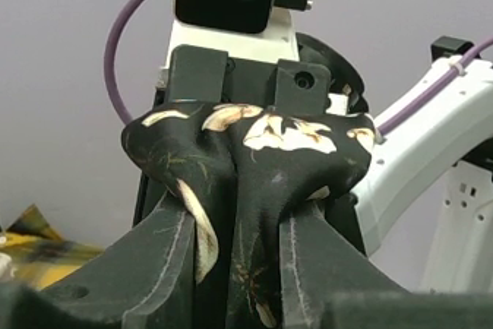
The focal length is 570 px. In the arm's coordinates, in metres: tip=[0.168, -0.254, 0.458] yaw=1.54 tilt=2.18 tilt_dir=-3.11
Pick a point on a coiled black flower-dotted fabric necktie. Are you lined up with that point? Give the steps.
Coiled black flower-dotted fabric necktie: at (242, 164)
Spot straight below the gripper: (248, 184)
Offset right in the image ~ -0.001 m
Offset up in the image ~ -0.020 m (measured parallel to the ground, though from here the point appears above the landing spot)
Image right, in the arm's axes = (cos(yaw), sin(yaw)) = (cos(1.54), sin(1.54)) = (0.031, 1.000)
Image up, in the arm's axes = (-sin(yaw), cos(yaw)) = (-1.000, 0.031)
Move = offset right * image right + offset up * image up = -0.001 * (0.031, 1.000) + (-0.020) * (-1.000, 0.031) = (0.020, -0.002) m
Target = tip + move = (0.168, -0.254) + (0.020, -0.002) = (0.188, -0.256) m
Length of the move = sqrt(0.020**2 + (-0.002)**2) = 0.02010 m
Lined up (within 0.02 m)? 0.02010 >= 0.02, so no
